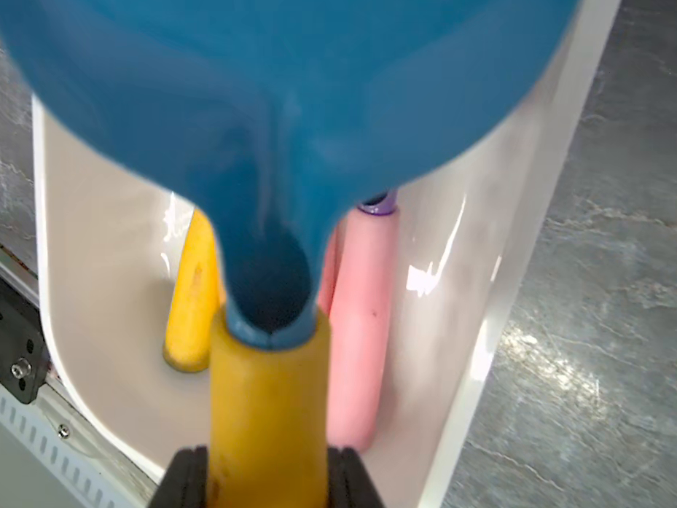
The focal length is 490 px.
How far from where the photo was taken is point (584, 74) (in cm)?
10.8

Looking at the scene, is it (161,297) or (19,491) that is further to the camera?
(19,491)

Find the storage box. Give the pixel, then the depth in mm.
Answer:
(76, 232), 185 mm

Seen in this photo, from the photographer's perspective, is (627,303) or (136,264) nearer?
(627,303)

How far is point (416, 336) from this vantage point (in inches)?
8.17

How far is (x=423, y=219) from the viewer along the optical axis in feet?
0.625

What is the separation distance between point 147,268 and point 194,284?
0.035 m

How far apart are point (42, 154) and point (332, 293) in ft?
0.387

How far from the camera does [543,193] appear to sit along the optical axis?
118 mm

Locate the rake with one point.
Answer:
(276, 4)

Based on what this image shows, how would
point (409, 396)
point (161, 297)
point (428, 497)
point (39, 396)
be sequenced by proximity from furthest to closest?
point (39, 396), point (161, 297), point (409, 396), point (428, 497)

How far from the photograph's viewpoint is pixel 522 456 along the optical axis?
21.9 centimetres

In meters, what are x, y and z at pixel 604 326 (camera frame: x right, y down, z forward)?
(0.089, 0.022, 0.191)

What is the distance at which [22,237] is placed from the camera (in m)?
0.278

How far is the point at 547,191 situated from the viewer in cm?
11.7

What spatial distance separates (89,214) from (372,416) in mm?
136

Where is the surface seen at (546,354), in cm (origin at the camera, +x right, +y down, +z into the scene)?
(7.4, 3.3, 20.1)

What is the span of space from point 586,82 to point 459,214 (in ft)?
0.265

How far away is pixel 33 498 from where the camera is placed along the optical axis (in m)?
0.366
